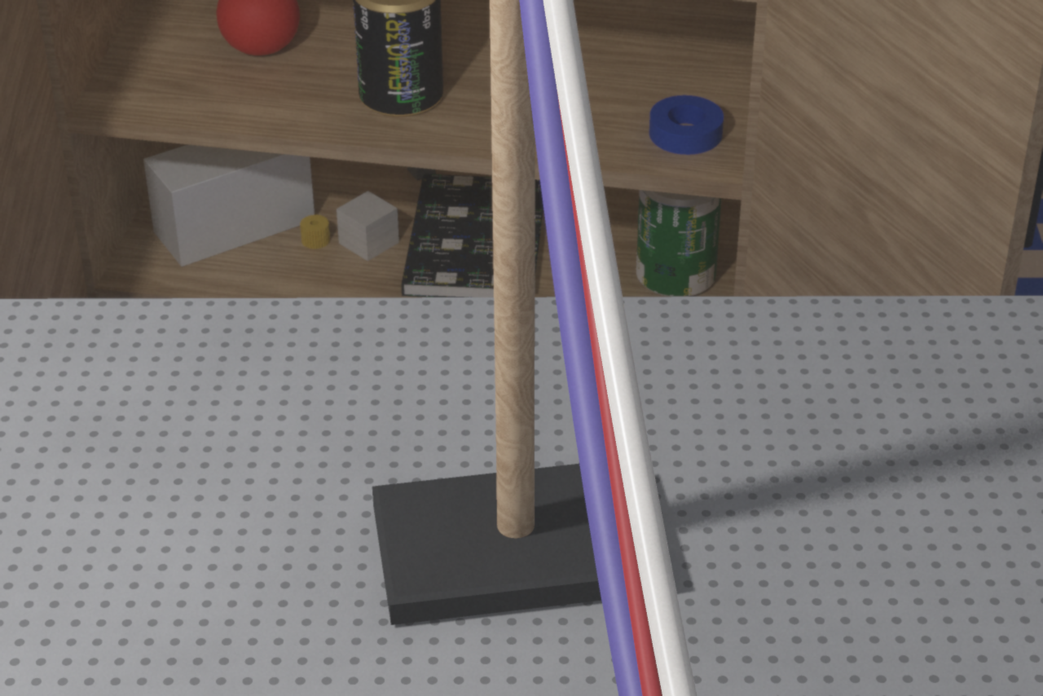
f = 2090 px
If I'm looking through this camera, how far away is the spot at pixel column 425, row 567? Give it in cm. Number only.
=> 79.7
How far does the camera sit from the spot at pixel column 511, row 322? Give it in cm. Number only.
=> 74.1
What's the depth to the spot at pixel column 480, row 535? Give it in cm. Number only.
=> 81.1
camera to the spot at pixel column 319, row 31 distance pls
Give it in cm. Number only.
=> 191.5
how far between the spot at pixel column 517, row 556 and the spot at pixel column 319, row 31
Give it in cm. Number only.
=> 118.7
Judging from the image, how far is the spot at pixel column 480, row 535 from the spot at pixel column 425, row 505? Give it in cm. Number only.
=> 2.7
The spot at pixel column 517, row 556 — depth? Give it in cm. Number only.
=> 80.2
